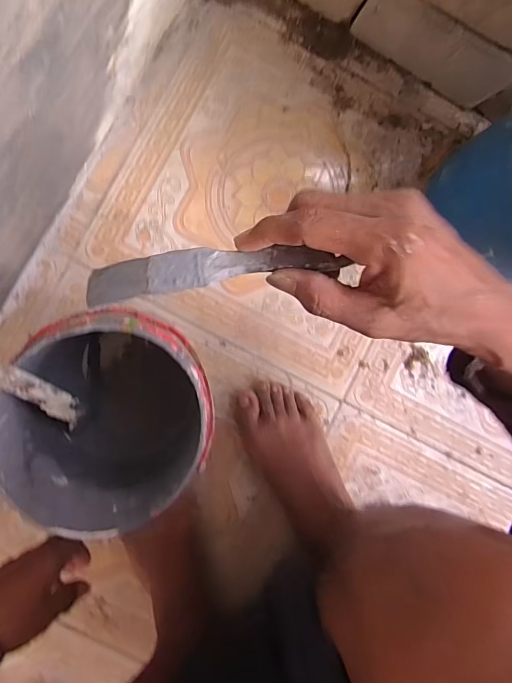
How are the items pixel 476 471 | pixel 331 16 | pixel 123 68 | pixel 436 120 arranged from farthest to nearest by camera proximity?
pixel 476 471 → pixel 436 120 → pixel 331 16 → pixel 123 68

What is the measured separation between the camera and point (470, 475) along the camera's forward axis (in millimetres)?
619

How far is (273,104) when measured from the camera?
509 millimetres

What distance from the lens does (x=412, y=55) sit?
502 mm

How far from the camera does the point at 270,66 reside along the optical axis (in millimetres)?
500

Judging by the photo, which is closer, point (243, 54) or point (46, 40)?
point (46, 40)

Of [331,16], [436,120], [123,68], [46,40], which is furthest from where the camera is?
[436,120]

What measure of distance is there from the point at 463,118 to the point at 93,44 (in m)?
0.49

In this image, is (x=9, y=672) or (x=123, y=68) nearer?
(x=123, y=68)

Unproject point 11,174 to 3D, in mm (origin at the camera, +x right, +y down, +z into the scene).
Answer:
(-219, -149, 328)

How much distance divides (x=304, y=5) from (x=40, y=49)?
0.40 m

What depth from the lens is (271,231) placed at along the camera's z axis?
21.6 cm

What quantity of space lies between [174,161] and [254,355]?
0.28 m

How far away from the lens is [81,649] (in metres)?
0.57

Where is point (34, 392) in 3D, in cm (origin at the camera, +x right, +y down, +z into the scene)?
(-19.5, 4.2, 35.5)

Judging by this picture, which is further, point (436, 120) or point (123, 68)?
point (436, 120)

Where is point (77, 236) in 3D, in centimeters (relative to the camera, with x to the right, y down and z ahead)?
(-22.9, -13.5, 49.1)

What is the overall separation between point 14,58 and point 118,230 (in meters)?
0.26

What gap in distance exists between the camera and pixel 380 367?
0.58 meters

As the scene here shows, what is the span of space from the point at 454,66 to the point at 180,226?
0.40m

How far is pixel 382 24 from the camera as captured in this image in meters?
0.47

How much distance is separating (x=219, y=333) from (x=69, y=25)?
0.37m

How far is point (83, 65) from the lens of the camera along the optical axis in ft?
1.09
